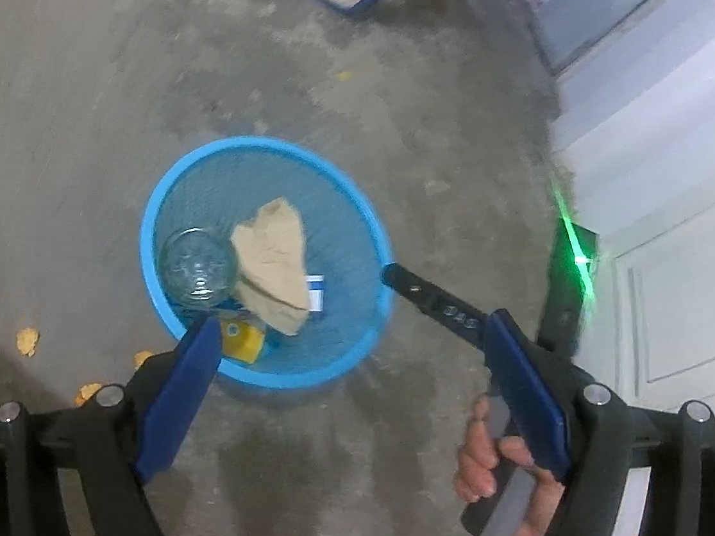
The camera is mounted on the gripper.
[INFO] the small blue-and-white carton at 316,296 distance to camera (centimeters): 43.4
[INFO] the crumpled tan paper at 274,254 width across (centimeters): 7.7
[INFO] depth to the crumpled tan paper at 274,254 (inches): 17.4
